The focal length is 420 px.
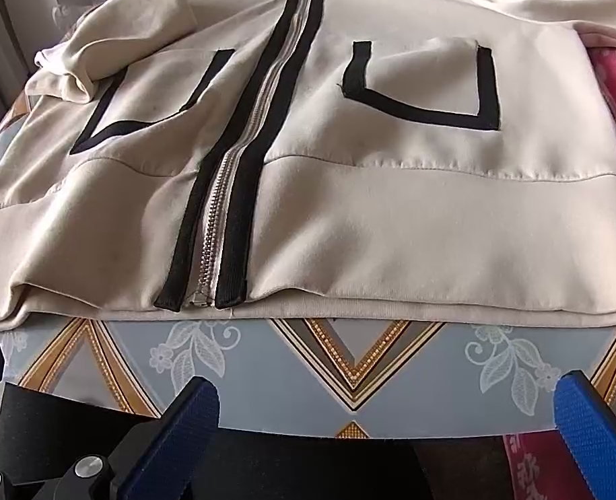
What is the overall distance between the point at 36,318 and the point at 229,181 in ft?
0.541

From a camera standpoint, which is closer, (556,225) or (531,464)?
(556,225)

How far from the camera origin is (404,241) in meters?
0.227

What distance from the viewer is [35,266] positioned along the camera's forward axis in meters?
0.216

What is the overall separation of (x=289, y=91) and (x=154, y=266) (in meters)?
0.187

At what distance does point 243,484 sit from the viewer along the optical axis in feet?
0.800

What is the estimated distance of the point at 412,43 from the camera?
36.4 cm

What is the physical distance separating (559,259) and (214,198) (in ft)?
0.689

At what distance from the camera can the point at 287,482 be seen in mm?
239

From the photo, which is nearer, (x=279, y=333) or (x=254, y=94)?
(x=279, y=333)

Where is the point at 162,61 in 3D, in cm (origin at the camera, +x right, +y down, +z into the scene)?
(-15.3, -18.7, 37.4)

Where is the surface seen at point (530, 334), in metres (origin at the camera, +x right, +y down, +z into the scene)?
(0.116, 0.044, 0.194)

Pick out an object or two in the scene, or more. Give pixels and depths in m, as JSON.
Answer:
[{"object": "beige zip-up jacket", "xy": [388, 196], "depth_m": 0.247}, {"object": "patterned table", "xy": [375, 366], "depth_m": 0.199}]

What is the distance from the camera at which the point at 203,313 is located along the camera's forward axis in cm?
22.4

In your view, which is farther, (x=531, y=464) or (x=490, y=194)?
(x=531, y=464)

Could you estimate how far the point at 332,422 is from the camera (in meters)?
0.186

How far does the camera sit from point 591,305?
0.192 meters

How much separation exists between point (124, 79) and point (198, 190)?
21.3cm
